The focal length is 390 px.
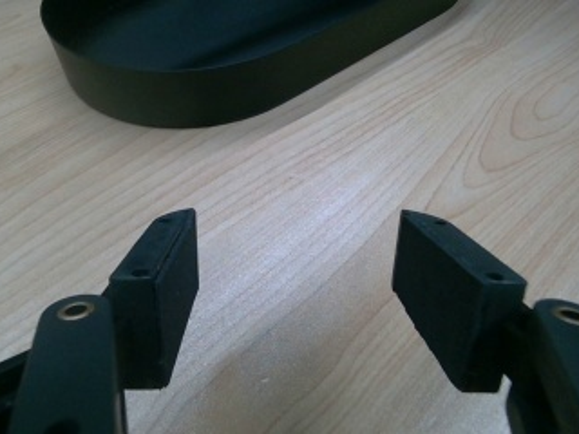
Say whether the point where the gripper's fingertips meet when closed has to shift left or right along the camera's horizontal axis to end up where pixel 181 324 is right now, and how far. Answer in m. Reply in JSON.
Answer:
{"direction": "left", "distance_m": 0.024}

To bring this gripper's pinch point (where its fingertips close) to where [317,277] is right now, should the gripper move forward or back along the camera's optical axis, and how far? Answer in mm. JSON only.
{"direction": "forward", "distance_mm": 28}

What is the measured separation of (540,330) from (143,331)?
6.6 cm

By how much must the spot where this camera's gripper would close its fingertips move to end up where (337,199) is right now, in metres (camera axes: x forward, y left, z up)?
(0.049, -0.019, 0.015)

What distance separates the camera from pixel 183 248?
8.4 cm

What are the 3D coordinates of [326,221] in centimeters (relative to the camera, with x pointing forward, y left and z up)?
(15.7, -1.4, -0.2)

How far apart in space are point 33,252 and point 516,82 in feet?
0.809

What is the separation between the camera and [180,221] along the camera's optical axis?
0.089 metres

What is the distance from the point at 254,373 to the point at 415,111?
14.8cm

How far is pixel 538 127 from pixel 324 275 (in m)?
0.135

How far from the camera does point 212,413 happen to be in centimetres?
11.3

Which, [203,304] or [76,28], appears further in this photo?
[76,28]

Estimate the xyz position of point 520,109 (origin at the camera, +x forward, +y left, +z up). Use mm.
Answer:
(205, -115, 54)

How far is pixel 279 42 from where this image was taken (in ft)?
0.758

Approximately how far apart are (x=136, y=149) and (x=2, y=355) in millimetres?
98

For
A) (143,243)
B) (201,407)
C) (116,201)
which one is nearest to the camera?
(143,243)

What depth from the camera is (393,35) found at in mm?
236

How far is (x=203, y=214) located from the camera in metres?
0.156

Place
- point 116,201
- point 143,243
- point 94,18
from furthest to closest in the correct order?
point 94,18 → point 116,201 → point 143,243

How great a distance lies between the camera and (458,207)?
16.4 centimetres

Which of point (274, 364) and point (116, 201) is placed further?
point (116, 201)

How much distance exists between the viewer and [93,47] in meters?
0.219

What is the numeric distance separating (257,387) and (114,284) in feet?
0.224

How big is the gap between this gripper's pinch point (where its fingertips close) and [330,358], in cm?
4.0

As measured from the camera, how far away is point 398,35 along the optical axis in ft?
0.787

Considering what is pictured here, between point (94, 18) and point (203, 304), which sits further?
point (94, 18)

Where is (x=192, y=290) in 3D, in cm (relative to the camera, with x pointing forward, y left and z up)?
(9.2, 2.3, -1.7)
